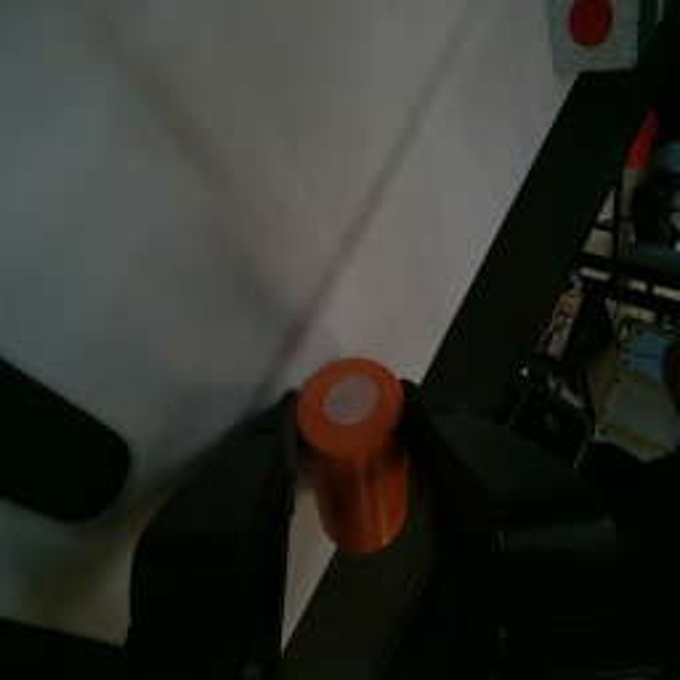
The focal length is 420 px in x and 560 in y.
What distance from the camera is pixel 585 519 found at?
0.237 ft

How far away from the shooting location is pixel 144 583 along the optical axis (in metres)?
0.069

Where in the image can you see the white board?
(213, 187)
